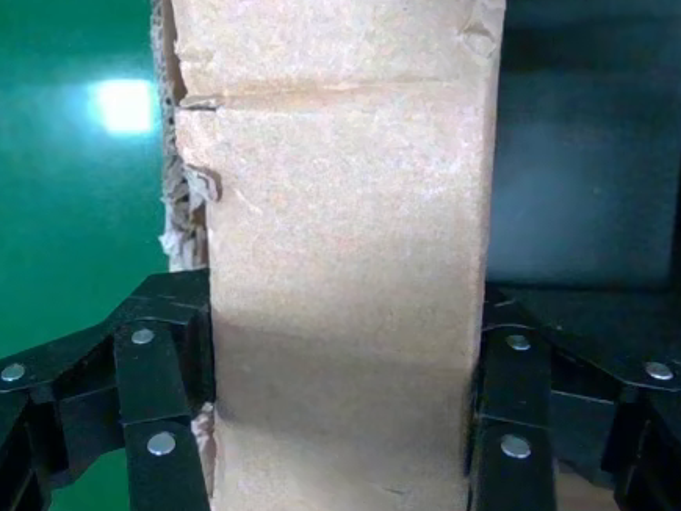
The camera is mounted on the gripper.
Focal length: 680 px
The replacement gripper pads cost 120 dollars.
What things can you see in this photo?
There is a worn piece of brown cardboard, two black gripper fingers, a shiny green surface and a dark area on the right.

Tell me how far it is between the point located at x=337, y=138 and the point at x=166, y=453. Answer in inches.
The distance from the point located at x=337, y=138 to the point at x=166, y=453 is 2.3 inches.

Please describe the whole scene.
A worn, light brown cardboard object with torn edges sits between two black gripper fingers. A shiny green surface with a bright reflection is on the left, and a dark area is on the right.

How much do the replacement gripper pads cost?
The replacement gripper pads cost 120 dollars.

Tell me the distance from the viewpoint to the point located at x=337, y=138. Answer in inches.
Along the camera's viewing axis, the point located at x=337, y=138 is 4.6 inches out.

